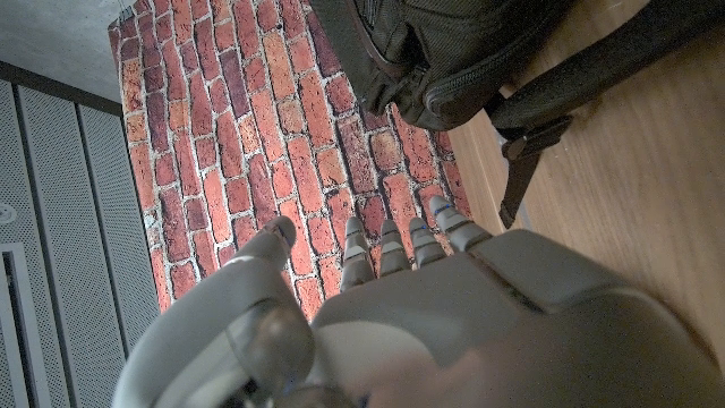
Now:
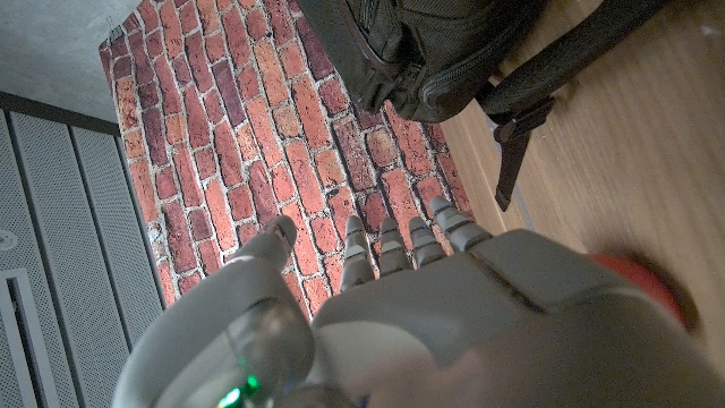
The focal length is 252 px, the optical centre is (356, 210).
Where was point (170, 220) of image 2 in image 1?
[167, 207]
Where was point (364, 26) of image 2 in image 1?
[368, 22]
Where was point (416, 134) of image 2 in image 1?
[422, 139]
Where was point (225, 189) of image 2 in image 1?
[224, 181]
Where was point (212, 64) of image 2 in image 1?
[220, 52]
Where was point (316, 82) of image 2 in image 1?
[324, 78]
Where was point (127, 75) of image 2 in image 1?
[134, 57]
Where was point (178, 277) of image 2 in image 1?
[170, 265]
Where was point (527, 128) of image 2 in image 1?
[539, 147]
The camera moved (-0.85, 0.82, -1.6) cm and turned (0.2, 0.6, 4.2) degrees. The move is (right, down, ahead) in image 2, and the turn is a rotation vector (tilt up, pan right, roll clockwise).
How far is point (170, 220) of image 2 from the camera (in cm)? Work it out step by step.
Match in image 1: (167, 207)
Lens distortion: small
Without the rotation = (167, 207) rotated by (-0.2, -0.6, -4.2) degrees = (163, 222)
Parallax in x = 163 − 170 = -7 px, too small to triangulate
Estimated depth ≈ 71.4 cm
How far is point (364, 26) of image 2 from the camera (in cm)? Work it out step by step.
Match in image 1: (368, 22)
Lens distortion: small, but non-square pixels can throw off triangulation
Estimated depth ≈ 25.4 cm
